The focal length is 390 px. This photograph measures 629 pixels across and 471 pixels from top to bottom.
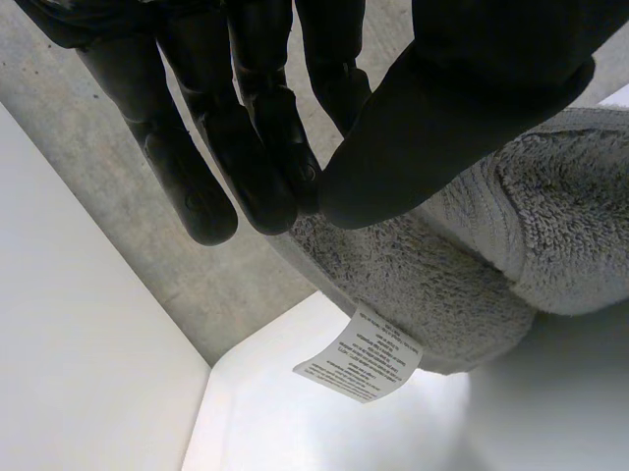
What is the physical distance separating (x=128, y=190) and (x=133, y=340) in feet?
0.820

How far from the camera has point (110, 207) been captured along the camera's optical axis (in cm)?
63.5

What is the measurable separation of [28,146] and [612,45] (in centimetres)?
99.6

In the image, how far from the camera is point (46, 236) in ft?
1.644

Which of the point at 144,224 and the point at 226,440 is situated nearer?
the point at 226,440

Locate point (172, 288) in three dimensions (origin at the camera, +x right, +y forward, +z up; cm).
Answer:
(-24.9, 67.0, -8.8)

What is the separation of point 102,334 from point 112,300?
7.1 cm

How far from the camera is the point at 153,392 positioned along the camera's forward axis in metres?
0.496

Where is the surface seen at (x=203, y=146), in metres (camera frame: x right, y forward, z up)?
(-0.184, 0.636, 0.152)

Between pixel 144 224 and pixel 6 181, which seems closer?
pixel 6 181

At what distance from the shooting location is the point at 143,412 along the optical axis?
1.500 feet

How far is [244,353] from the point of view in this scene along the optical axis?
2.105ft

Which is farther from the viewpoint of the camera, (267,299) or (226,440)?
(267,299)

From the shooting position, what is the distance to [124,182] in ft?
2.069

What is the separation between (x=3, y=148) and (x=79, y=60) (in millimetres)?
180

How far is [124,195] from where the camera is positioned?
0.634 meters

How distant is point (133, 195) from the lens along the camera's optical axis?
636mm
